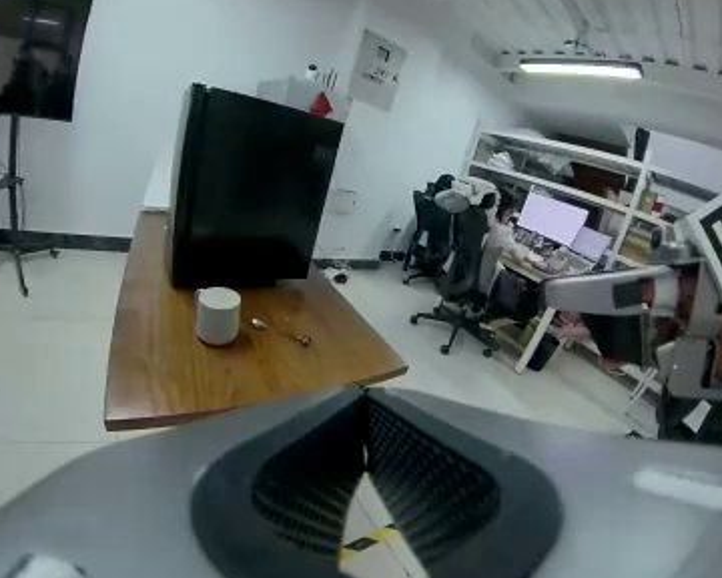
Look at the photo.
Question: depth of pixel x=410, y=145
[m] Tell me briefly.
Answer: Estimated at 2.71 meters.

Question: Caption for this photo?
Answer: A white mug on a wooden table in a bright office.

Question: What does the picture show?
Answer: A robot's view of a wooden table holding a white mug, a spoon and a large black box-like object, with someone at a desk in the background.

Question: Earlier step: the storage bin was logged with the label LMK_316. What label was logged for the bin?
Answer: LMK_316

Question: what's the gap in depth from the container at x=217, y=318 to pixel x=372, y=233
[m] Answer in a sentence.
Answer: Pixel x=372, y=233 sits 2.44 meters further back.

